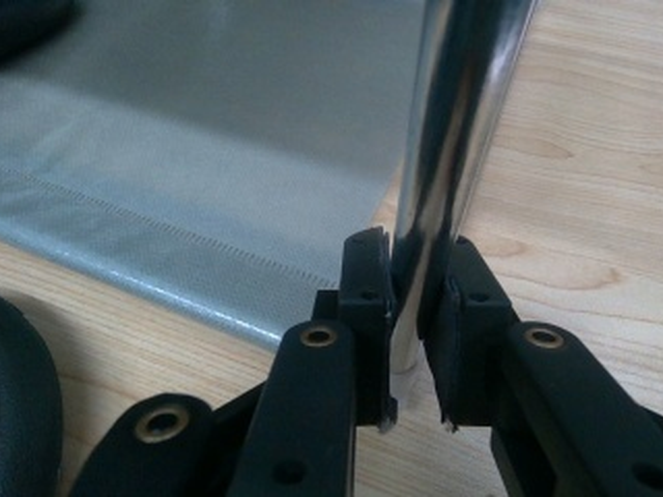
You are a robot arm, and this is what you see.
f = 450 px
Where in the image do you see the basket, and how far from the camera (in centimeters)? This photo doesn't show any basket.
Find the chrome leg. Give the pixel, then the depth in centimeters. (x=446, y=156), 6.3 centimetres
